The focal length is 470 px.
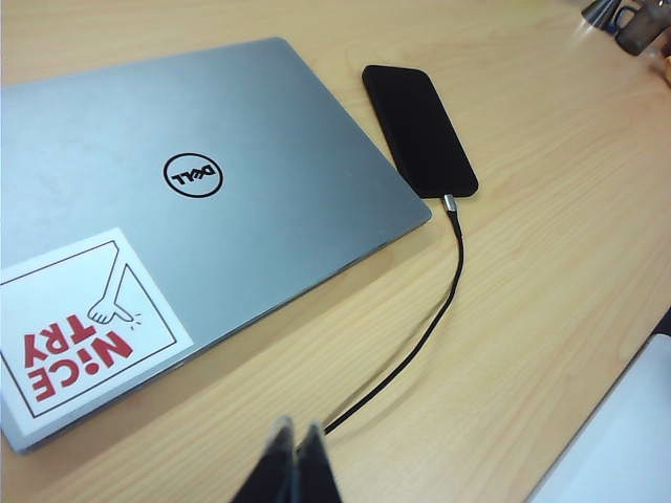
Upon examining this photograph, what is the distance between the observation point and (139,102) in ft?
1.167

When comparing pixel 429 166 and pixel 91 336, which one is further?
pixel 429 166

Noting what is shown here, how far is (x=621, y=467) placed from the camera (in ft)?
1.193

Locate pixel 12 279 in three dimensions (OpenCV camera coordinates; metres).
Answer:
(-0.182, 0.015, 0.262)

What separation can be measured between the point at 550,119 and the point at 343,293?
1.302ft

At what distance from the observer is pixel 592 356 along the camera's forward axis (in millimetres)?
410

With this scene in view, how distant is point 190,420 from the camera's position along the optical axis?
0.904 feet

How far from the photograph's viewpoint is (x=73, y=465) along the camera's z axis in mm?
245

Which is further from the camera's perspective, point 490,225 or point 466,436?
point 490,225

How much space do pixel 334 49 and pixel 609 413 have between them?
43.2cm

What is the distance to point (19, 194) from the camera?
28.8 centimetres

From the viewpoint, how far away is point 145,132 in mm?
344

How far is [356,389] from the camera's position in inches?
12.63

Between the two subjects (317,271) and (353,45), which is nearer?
(317,271)

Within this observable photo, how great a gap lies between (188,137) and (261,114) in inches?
2.68

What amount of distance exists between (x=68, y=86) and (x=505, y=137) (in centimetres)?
42.5

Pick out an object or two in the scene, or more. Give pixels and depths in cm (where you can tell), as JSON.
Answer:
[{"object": "charging cable", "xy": [421, 342]}, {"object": "table", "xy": [545, 263], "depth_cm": 45.1}, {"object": "closed laptop", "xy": [190, 210], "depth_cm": 32.4}]

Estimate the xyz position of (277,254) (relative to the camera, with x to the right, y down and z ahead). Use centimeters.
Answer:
(-4.7, 0.1, 33.1)
